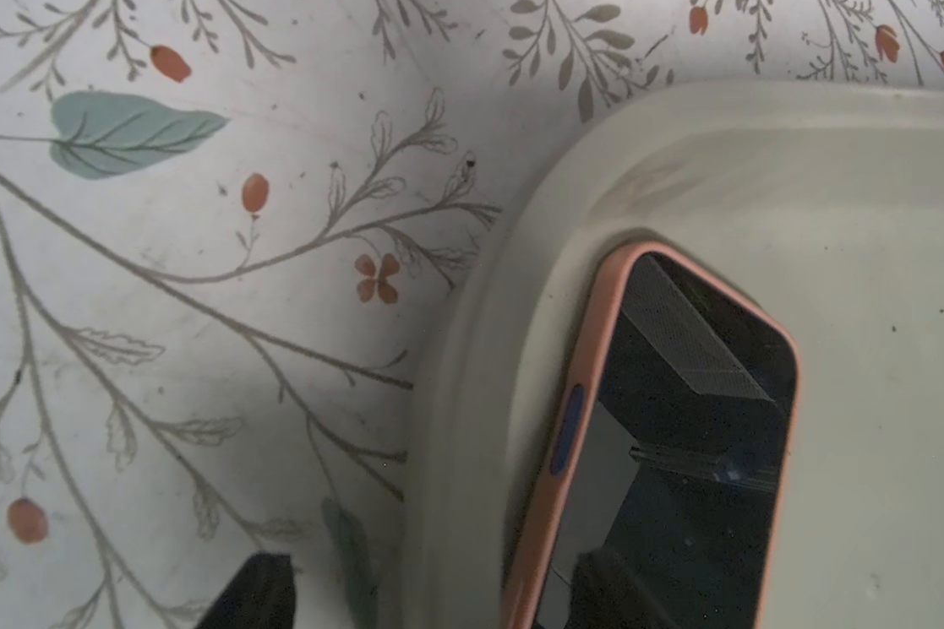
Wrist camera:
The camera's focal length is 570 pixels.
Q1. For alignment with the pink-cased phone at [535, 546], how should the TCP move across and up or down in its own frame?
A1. Right: 1.0 in; down: 0.9 in

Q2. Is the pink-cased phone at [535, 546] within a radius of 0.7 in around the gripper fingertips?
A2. No

